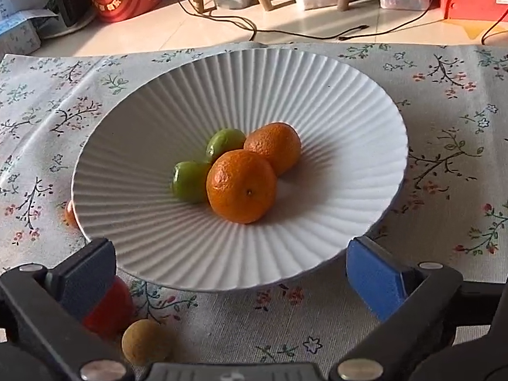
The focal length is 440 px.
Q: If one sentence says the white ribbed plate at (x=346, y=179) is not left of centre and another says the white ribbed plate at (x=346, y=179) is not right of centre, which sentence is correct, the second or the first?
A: the first
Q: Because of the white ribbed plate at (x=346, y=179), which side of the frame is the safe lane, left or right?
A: left
